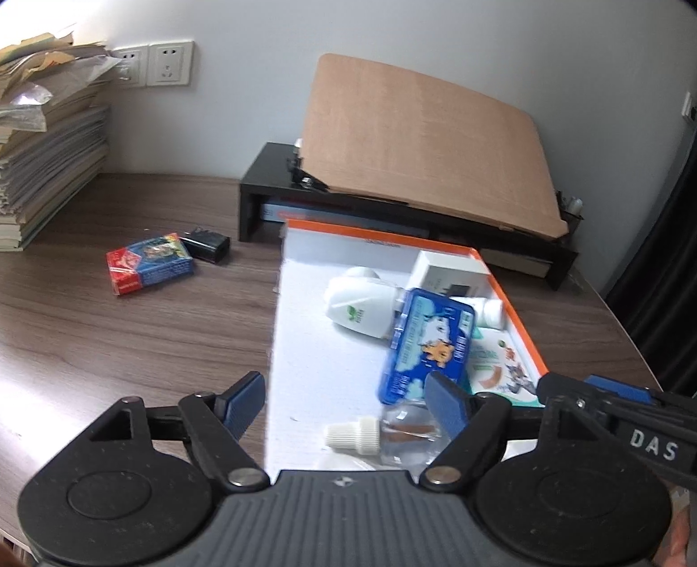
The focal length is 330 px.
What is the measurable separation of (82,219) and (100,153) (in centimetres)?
19.7

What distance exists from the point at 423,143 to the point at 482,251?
0.17 meters

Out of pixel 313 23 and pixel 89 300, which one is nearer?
pixel 89 300

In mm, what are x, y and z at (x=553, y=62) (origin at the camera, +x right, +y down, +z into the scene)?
(381, -420, 432)

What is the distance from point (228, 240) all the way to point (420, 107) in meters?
0.33

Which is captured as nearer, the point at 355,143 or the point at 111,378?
the point at 111,378

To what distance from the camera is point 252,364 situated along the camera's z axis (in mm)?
258

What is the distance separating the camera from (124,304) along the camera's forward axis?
272 millimetres

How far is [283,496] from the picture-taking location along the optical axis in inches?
2.05

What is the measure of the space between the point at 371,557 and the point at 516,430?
0.218 ft

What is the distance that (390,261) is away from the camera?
38.9 centimetres

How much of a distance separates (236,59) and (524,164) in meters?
0.49

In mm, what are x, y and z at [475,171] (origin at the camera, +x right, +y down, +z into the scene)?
(174, -155, 418)

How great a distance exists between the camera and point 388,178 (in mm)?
367

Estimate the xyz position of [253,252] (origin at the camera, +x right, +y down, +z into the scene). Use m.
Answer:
(-0.111, -0.036, 0.379)

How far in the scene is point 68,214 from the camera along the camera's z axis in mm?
371

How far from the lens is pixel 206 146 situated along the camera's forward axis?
0.52 metres

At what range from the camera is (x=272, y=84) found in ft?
1.53

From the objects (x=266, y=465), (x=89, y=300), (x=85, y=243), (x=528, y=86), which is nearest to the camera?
(x=266, y=465)

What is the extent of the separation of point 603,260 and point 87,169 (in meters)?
1.20

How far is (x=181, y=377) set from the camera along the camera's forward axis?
0.755 ft

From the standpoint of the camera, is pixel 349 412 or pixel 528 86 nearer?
pixel 349 412

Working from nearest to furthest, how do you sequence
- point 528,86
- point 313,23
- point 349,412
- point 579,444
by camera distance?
point 579,444 → point 349,412 → point 313,23 → point 528,86
